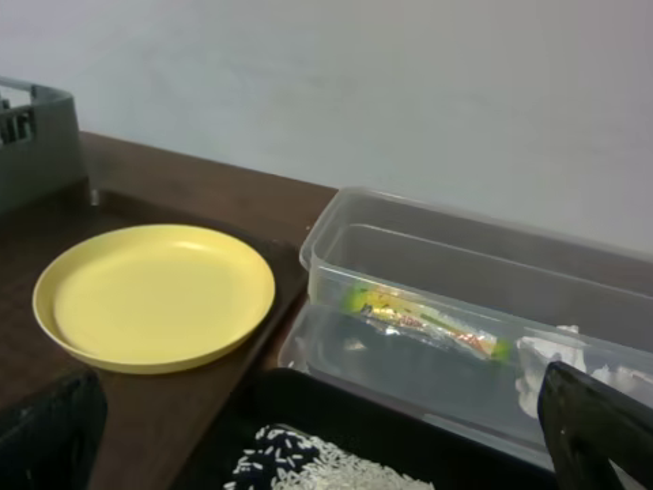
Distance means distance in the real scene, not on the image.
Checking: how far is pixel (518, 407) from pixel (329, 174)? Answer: My estimate is 15.9 inches.
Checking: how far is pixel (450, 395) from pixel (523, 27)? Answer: My estimate is 16.1 inches.
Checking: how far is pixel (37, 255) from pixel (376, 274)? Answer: My estimate is 12.3 inches.
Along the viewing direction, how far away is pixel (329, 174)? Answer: That's 24.8 inches.
